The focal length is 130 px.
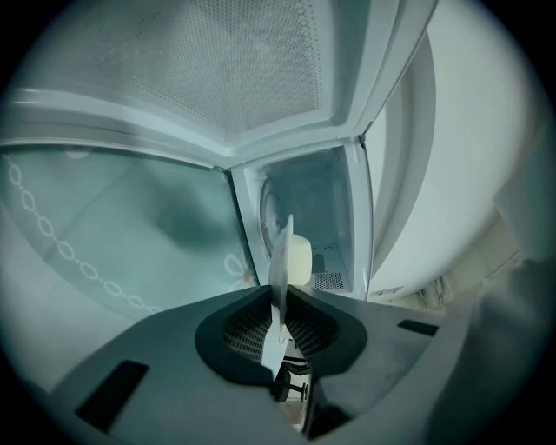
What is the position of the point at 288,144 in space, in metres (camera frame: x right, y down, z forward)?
(0.017, -0.115, 0.178)

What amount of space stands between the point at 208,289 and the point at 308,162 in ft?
1.37

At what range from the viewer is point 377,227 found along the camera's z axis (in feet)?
2.79

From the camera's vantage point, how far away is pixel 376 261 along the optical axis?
1066mm

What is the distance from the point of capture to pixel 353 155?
0.573 ft

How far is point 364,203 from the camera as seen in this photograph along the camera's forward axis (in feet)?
0.61

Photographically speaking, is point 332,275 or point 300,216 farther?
point 300,216

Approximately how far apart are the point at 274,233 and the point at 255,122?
26.8cm

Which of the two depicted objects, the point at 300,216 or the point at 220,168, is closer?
the point at 220,168

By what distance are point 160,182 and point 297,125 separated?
182 mm

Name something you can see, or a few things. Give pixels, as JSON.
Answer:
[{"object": "dish", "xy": [281, 247]}]

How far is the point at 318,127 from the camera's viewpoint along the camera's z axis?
0.14 meters

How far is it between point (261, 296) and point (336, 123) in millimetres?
196

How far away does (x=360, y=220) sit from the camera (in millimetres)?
194

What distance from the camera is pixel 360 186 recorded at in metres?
0.18

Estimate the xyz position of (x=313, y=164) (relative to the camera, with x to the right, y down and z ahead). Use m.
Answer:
(0.117, -0.186, 0.398)

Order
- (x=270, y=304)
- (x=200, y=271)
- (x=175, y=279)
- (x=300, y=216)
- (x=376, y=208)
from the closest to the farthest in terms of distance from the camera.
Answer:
(x=270, y=304) < (x=175, y=279) < (x=200, y=271) < (x=300, y=216) < (x=376, y=208)

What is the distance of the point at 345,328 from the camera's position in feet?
0.14
